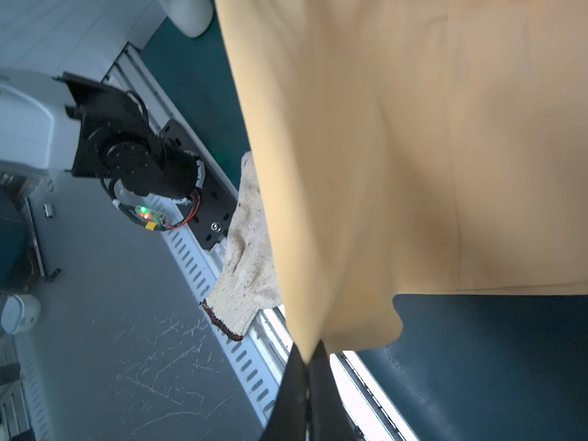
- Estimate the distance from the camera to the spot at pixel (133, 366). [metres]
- The spot at pixel (133, 366) has a depth from the camera of 0.358 m.
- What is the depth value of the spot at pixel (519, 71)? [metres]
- In camera coordinates, the spot at pixel (519, 71) has a depth of 0.196 m.
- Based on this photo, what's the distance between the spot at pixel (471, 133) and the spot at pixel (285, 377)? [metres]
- The spot at pixel (285, 377) lies at a distance from the spot at pixel (471, 133) of about 0.237 m.
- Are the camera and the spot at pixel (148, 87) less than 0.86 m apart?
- Yes.
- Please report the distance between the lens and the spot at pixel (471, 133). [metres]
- The spot at pixel (471, 133) is at a depth of 0.209 m.
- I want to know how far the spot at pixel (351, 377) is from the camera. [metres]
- In camera coordinates, the spot at pixel (351, 377) has a depth of 0.243 m.
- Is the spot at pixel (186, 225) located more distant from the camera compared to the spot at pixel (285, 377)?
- Yes.
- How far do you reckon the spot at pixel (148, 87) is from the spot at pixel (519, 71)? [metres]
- The segment joining the spot at pixel (148, 87) and the spot at pixel (519, 71) has a length of 0.503 m.
